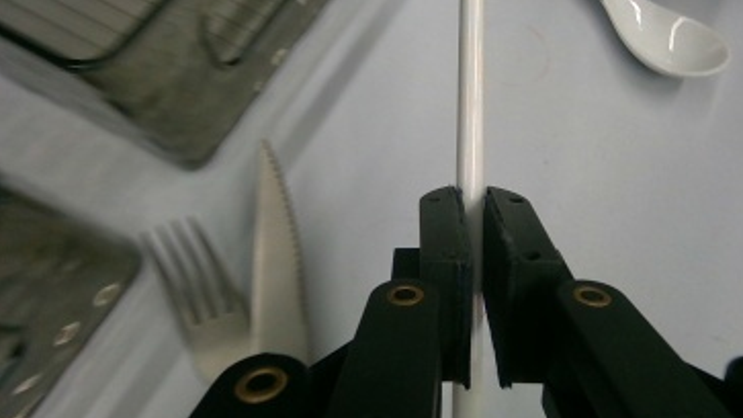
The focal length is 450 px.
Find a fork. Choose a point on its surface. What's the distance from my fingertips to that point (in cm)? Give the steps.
Where the fingertips would meet: pixel (469, 226), depth ≈ 11.4 cm
Fork: pixel (209, 310), depth ≈ 17.0 cm
Ahead = object depth - fingertip depth = 17.0 - 11.4 = 5.6 cm
Right of the fingertips ≈ -9.5 cm
Down from the fingertips ≈ 3.6 cm
Total distance = sqrt(ahead^2 + right^2 + down^2) = sqrt(5.6^2 + (-9.5)^2 + 3.6^2) = 11.6 cm
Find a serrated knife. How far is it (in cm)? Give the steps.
Position in the image: (279, 314)
Opposite edges: (254, 253), (299, 253)
Span in pixels = 299 - 254 = 45 px
True span ≈ 1.6 cm
Depth = focal length * true span / span in pixels = 450 * 1.6 / 45 = 16.0 cm
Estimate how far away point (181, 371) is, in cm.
16.4
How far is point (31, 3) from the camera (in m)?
0.119
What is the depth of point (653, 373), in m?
0.054
